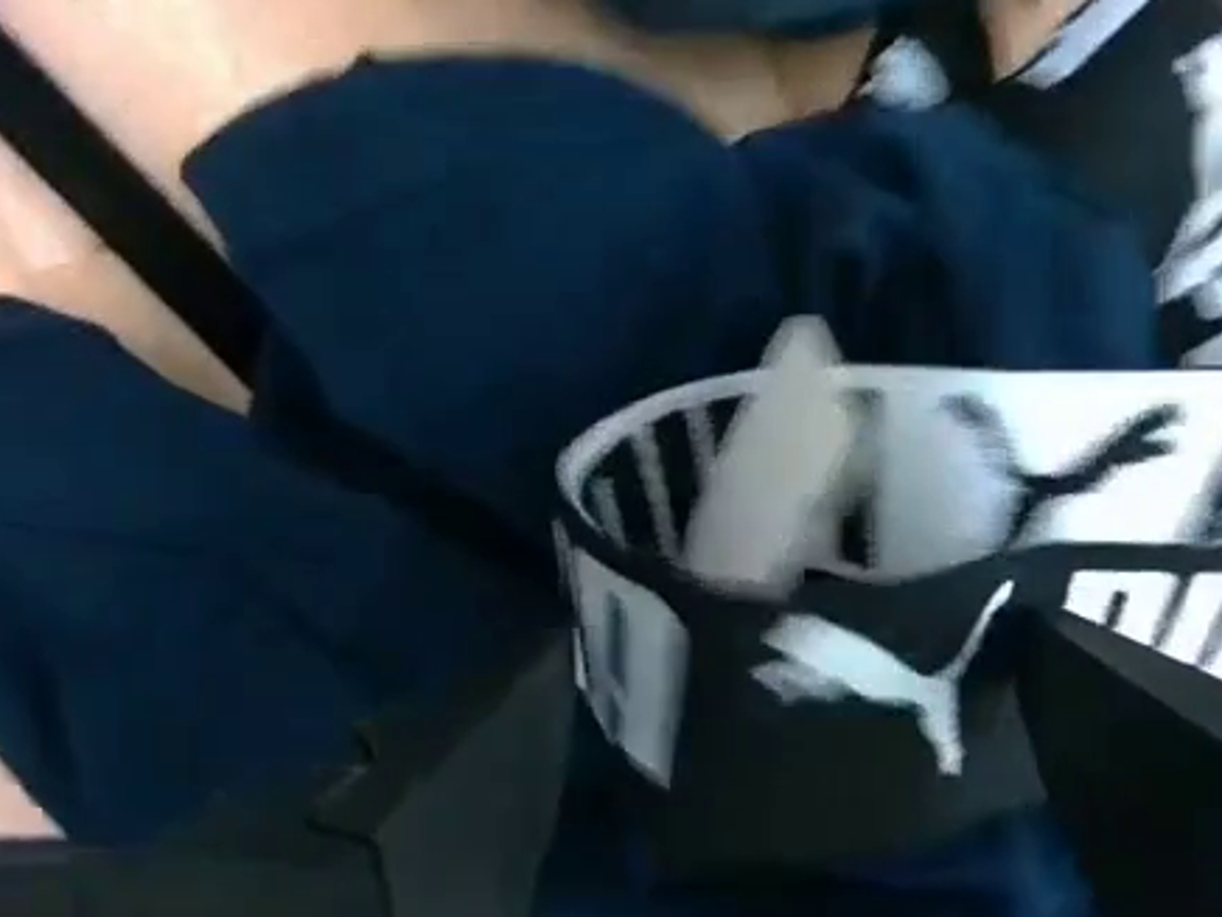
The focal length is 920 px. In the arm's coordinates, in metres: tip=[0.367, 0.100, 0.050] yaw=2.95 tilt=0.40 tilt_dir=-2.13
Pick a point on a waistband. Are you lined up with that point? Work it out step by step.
Waistband: pixel (965, 480)
Going straight down, the gripper lands at: (819, 662)
Error right in the picture ≈ 0.018 m
Error up in the picture ≈ 0.022 m
Picture right, in the arm's axes = (cos(yaw), sin(yaw)) = (cos(2.95), sin(2.95)) = (-0.982, 0.190)
Picture up, in the arm's axes = (-sin(yaw), cos(yaw)) = (-0.190, -0.982)
Move = error right × picture right + error up × picture up = 0.018 × (-0.982, 0.190) + 0.022 × (-0.190, -0.982) = (-0.022, -0.018) m
Goal = tip + move = (0.367, 0.100) + (-0.022, -0.018) = (0.345, 0.082) m
Length of the move = √((-0.022)² + (-0.018)²) = 0.028 m
Lined up (within 0.02 m)? 0.028 ≥ 0.02, so no
